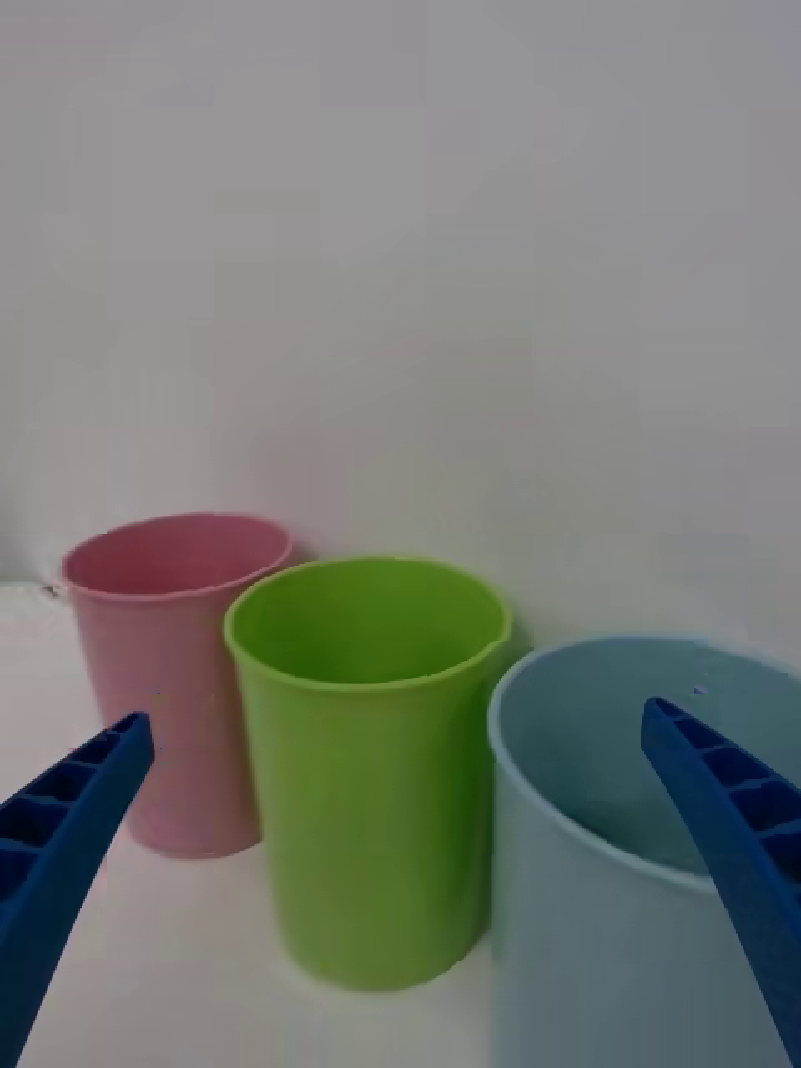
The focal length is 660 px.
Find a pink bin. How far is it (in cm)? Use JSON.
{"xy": [159, 670], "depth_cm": 43.0}
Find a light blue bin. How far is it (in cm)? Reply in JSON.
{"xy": [609, 911], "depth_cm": 22.9}
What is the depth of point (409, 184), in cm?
38.2
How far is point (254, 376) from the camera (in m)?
0.513
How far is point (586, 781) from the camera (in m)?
0.372
